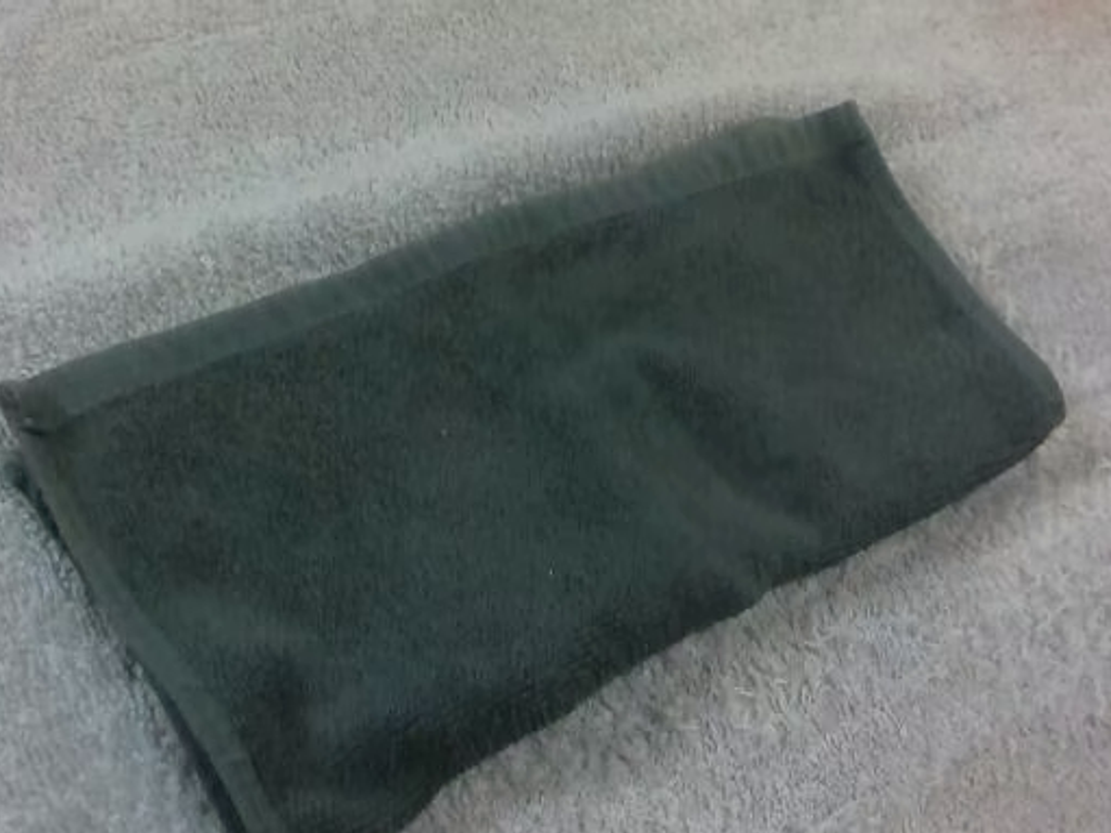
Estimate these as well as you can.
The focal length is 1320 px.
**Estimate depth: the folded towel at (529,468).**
around 35.0 cm

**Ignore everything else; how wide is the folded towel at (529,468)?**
around 13.0 cm

